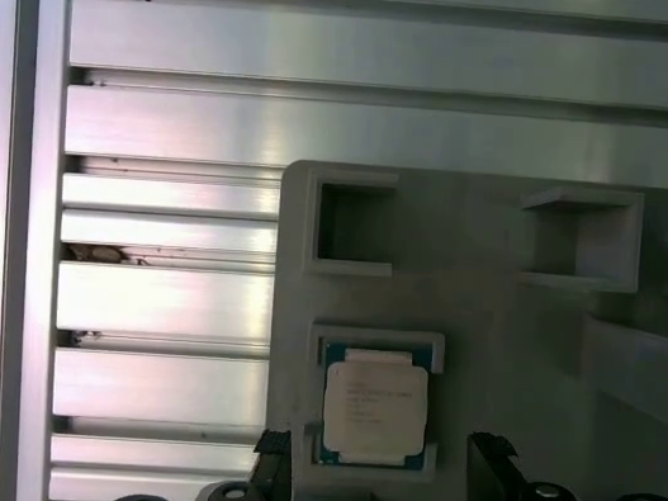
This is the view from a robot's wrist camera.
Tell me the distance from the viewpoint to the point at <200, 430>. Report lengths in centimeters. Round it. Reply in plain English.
About 23 cm.
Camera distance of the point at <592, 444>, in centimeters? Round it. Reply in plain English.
It's roughly 22 cm from the lens.
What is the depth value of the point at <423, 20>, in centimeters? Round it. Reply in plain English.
About 23 cm from the camera.
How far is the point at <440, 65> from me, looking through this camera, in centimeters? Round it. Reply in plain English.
Maybe 23 cm.
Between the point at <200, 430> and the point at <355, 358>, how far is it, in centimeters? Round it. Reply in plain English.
Straight line: 8 cm.
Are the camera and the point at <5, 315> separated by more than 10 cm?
Yep.
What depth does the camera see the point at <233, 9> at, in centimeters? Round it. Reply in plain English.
Roughly 23 cm.
